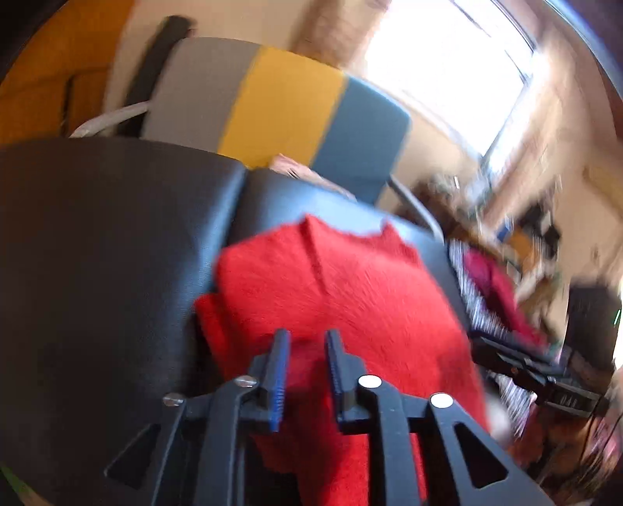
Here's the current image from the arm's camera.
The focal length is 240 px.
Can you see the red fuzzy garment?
Yes

